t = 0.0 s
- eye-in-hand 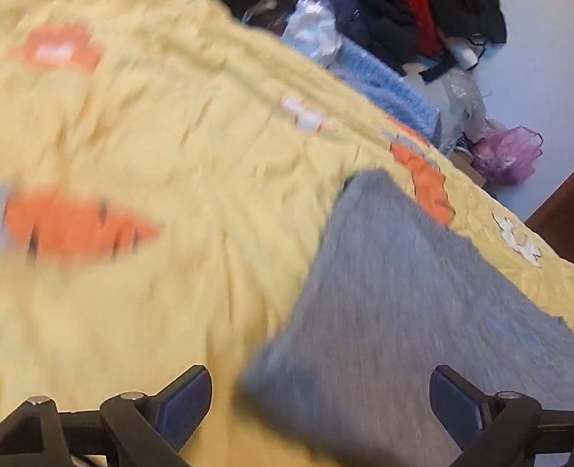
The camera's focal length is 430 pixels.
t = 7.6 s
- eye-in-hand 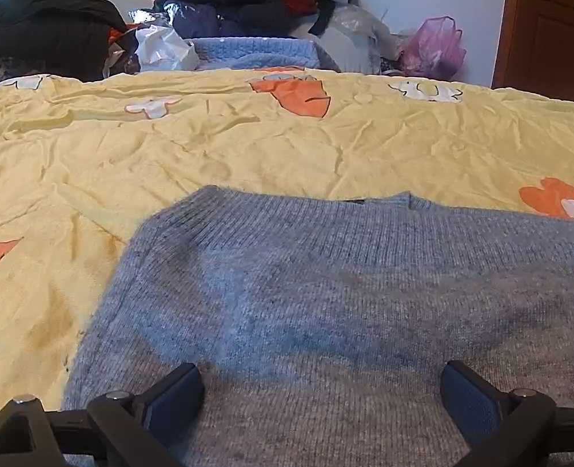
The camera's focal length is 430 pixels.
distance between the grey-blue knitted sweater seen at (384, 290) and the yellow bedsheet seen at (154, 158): 0.226 meters.
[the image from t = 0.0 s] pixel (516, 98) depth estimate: 1.941 meters.
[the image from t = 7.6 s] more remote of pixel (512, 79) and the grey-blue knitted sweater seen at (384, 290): Pixel (512, 79).
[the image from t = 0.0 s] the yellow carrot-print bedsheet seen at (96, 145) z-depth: 0.243 meters.
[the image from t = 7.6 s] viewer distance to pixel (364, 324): 0.148 meters.
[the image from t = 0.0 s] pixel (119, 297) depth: 0.181 meters.
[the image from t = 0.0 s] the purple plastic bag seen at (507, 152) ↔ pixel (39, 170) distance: 1.997 meters.
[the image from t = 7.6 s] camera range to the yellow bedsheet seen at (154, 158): 0.323 meters.
